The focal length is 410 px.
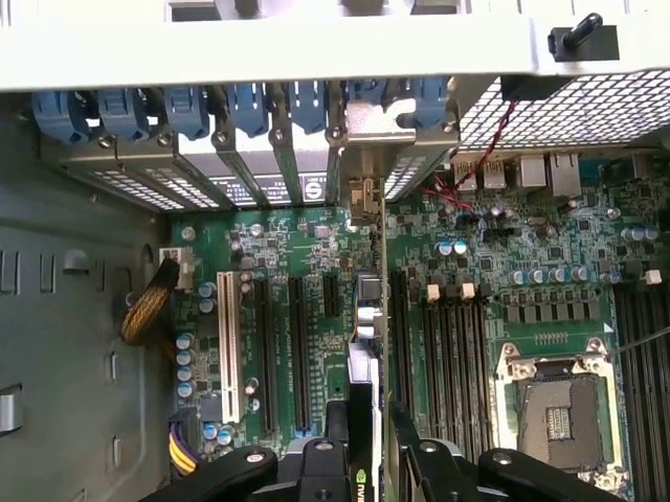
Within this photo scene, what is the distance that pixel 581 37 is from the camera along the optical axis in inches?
4.25

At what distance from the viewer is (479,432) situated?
0.251 metres

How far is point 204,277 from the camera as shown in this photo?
0.830 feet

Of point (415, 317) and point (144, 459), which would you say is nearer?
point (144, 459)

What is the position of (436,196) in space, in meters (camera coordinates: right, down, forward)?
(0.065, -0.038, 0.261)

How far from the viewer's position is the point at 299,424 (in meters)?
0.246

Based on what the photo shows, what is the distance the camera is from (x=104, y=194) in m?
0.191

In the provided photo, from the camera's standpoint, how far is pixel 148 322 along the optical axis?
0.186 m

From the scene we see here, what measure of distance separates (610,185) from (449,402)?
175mm

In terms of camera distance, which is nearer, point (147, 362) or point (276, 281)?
point (147, 362)

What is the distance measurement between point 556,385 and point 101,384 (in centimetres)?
25.3

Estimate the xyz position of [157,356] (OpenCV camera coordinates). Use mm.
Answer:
(-102, 58, 236)

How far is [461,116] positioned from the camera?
0.576 feet

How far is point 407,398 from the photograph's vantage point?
0.249 metres

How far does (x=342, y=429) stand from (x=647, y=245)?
25.9 cm

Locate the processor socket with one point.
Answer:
[560,413]

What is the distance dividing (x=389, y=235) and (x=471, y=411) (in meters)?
0.118

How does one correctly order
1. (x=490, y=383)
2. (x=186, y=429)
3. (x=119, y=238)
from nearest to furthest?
(x=119, y=238), (x=186, y=429), (x=490, y=383)
